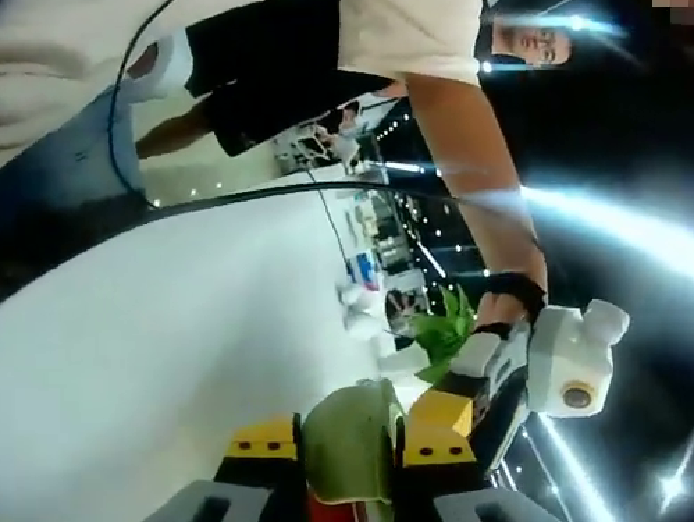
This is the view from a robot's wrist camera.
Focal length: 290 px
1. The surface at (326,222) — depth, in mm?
671
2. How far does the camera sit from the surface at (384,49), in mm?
256
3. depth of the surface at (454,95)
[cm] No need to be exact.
27
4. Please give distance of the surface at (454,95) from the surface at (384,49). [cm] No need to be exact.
9
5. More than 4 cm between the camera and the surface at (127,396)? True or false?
true
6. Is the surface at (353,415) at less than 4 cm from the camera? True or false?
false
